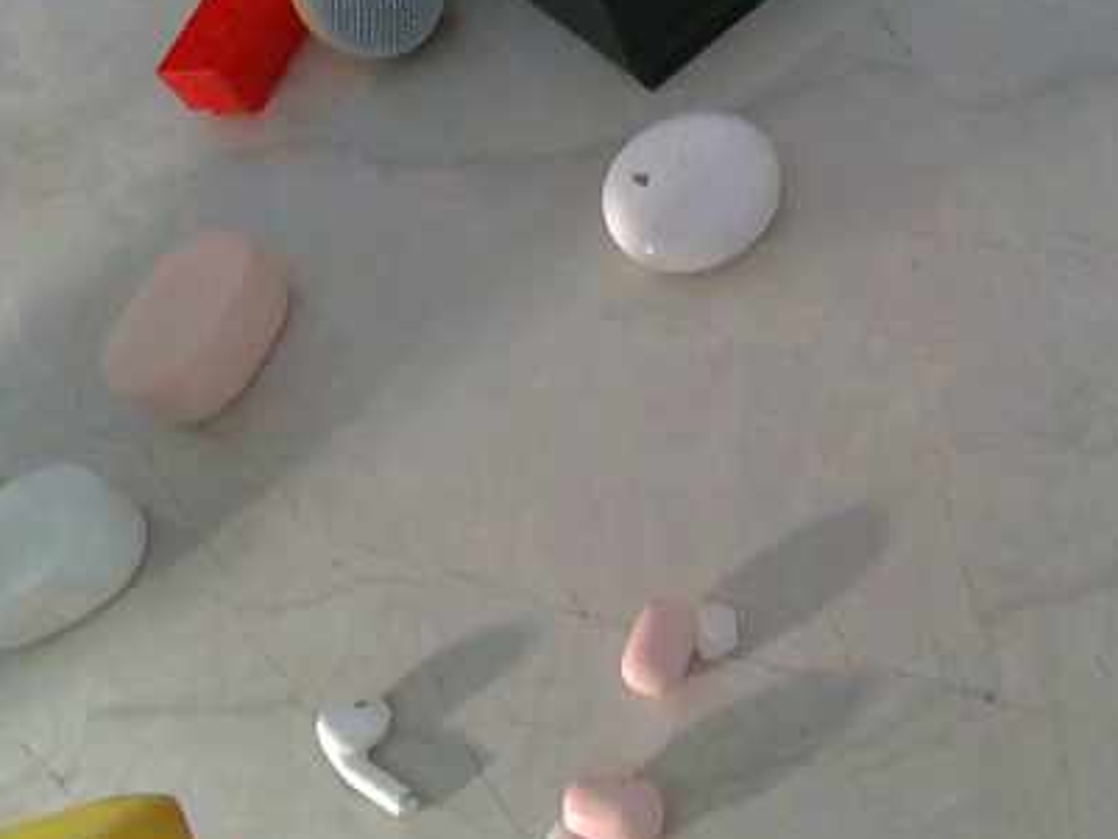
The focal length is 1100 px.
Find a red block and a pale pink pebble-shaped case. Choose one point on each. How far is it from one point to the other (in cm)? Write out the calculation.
Red block: at (241, 40), depth ~ 39.2 cm
Pale pink pebble-shaped case: at (190, 341), depth ~ 31.5 cm
Gap across the image ~ 11.7 cm
Depth gap = 39.2 - 31.5 = 7.7 cm
Distance = sqrt(gap across the image**2 + depth gap**2) = sqrt(11.7**2 + 7.7**2) = 14.0 cm
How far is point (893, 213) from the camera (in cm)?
29.2
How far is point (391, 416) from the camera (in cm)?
31.0
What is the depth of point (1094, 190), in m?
0.277
